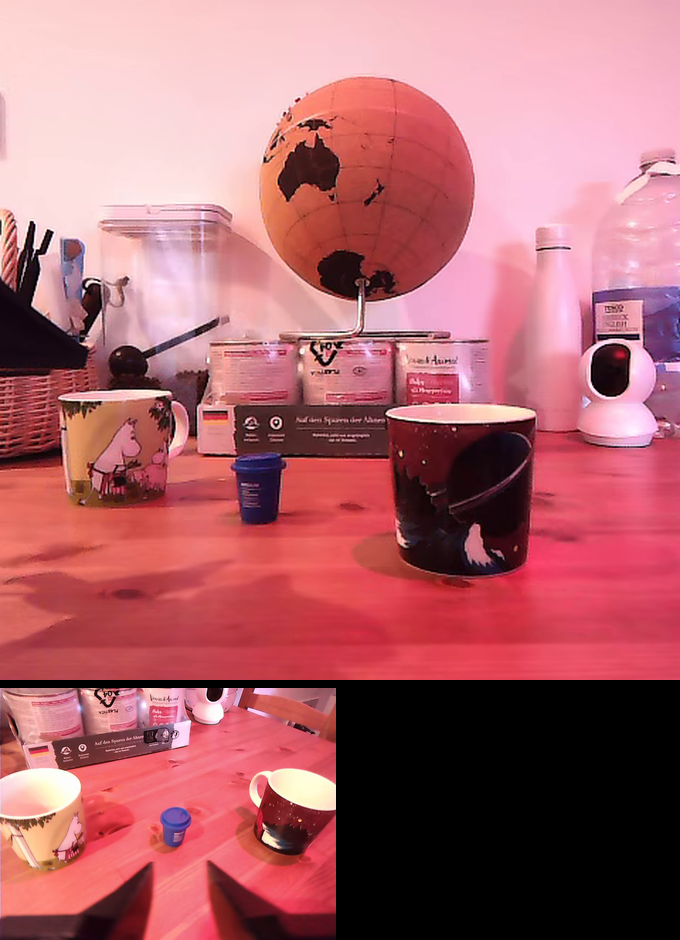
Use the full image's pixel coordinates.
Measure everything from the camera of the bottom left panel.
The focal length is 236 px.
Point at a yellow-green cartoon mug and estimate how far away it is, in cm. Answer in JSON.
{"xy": [39, 816], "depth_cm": 20.0}
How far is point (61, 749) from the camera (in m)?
0.375
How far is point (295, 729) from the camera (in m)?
0.641
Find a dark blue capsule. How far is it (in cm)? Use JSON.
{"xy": [175, 825], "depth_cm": 26.2}
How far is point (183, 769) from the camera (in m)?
0.434
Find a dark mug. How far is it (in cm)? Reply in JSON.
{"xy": [295, 811], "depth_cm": 24.8}
